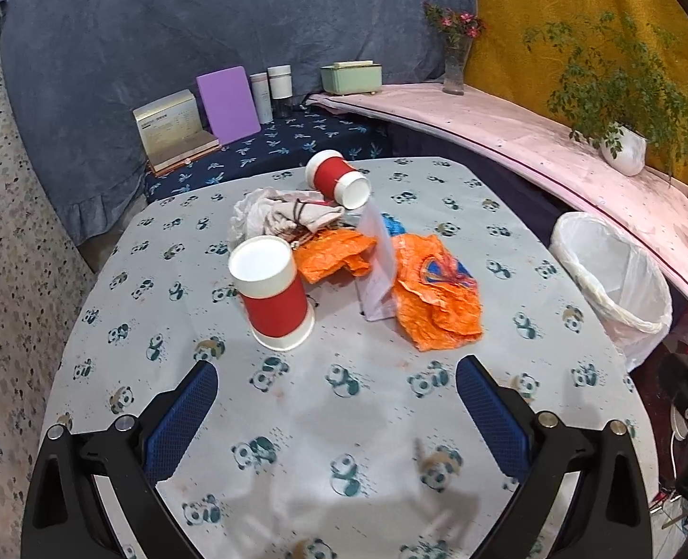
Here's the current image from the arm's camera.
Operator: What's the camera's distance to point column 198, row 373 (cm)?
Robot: approx. 9.3 cm
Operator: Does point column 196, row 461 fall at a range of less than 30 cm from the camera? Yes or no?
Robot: yes
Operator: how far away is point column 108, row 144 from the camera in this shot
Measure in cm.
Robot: approx. 59.6 cm
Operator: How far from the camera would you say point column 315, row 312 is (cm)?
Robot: approx. 28.7 cm
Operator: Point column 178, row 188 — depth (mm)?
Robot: approx. 582 mm
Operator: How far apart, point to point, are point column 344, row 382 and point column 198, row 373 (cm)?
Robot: approx. 15.9 cm
